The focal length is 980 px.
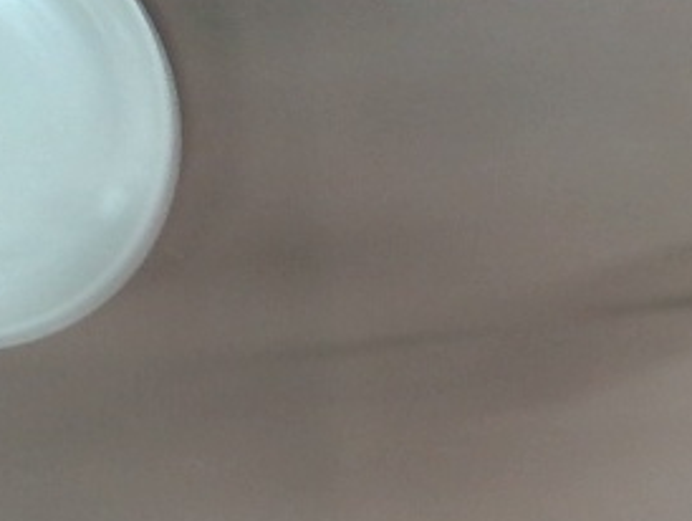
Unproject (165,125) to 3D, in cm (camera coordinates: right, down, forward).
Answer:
(-7.5, -5.6, 41.3)

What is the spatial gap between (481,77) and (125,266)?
18.0 cm

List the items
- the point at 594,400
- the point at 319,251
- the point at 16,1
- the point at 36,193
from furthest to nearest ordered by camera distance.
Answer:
the point at 594,400
the point at 319,251
the point at 36,193
the point at 16,1

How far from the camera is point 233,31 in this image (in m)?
0.426

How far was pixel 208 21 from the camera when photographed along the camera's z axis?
0.424 metres

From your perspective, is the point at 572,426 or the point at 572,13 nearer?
the point at 572,13

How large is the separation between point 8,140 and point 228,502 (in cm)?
21.8

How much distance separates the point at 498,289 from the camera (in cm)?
48.7

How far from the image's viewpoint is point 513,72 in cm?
44.6

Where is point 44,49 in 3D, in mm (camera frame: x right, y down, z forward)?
(-126, -87, 416)

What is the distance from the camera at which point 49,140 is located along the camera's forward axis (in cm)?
43.0

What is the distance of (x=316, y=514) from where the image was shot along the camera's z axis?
52.8 centimetres

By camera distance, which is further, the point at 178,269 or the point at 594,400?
the point at 594,400

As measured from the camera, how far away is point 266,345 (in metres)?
0.485

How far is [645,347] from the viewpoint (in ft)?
1.673

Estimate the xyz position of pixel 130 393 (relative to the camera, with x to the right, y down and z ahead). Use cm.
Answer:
(-10.8, 6.7, 48.7)

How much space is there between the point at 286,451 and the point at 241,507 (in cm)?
4.3

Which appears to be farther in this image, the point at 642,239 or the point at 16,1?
the point at 642,239

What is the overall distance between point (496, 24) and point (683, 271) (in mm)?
162

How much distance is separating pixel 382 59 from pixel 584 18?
0.091 meters

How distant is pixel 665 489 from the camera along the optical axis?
548mm

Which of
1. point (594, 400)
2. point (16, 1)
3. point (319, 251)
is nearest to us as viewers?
point (16, 1)

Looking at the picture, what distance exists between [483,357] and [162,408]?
166mm
